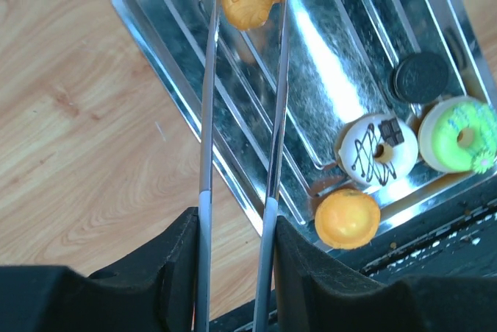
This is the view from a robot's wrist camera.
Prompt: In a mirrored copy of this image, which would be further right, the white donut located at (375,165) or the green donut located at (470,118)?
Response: the white donut

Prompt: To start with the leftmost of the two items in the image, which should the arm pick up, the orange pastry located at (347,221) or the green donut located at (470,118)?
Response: the orange pastry

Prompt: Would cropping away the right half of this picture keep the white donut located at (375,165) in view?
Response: no

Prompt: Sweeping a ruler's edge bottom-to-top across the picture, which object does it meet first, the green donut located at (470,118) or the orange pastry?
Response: the orange pastry

